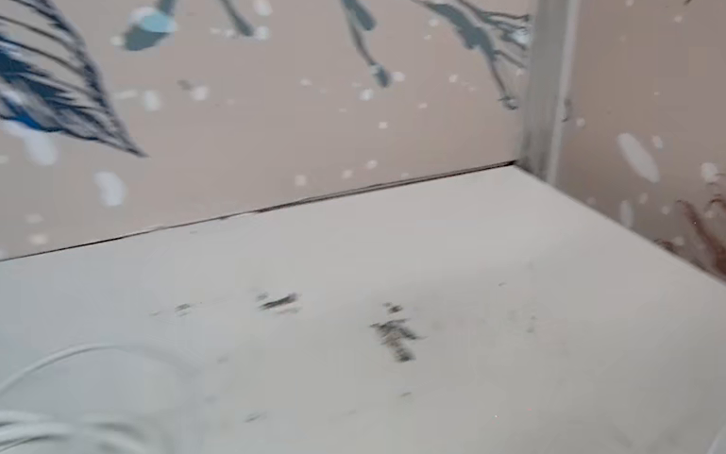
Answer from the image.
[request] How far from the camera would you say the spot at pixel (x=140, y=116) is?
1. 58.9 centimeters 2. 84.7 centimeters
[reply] 1
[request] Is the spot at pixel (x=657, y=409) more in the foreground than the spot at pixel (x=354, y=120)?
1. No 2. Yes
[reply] 2
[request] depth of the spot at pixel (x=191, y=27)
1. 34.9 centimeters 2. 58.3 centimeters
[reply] 2
